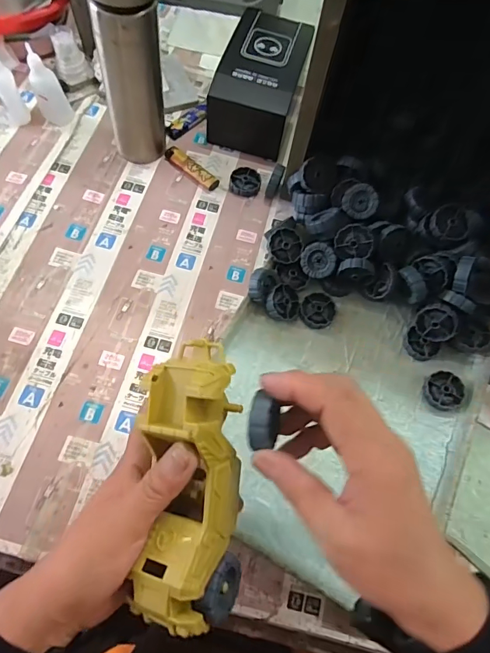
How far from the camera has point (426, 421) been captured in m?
0.42

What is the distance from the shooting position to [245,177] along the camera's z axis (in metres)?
0.53

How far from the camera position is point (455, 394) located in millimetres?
427

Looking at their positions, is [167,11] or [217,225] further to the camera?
[167,11]

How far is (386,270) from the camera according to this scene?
1.470ft

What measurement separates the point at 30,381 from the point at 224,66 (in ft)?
1.38

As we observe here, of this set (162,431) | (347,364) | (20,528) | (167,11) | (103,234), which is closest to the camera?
(162,431)

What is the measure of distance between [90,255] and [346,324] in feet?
0.97

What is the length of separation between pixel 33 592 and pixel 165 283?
0.31 meters

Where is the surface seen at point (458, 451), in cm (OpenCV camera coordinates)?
(20.4, 11.9, 40.3)

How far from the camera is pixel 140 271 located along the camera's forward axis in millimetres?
475

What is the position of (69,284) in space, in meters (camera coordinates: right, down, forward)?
(-0.192, -0.046, 0.462)

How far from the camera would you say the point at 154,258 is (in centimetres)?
48.5

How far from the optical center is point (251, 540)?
13.77 inches

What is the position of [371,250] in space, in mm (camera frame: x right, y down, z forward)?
(132, -79, 440)

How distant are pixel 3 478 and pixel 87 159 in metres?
0.38

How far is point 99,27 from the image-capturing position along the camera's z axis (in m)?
0.40

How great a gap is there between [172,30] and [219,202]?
337mm

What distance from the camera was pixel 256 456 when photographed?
26.0cm

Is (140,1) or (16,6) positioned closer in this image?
(140,1)

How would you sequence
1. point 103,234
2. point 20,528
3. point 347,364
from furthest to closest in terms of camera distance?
point 103,234 > point 347,364 > point 20,528

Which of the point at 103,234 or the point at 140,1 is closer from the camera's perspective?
the point at 140,1

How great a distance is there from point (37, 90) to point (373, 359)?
510mm
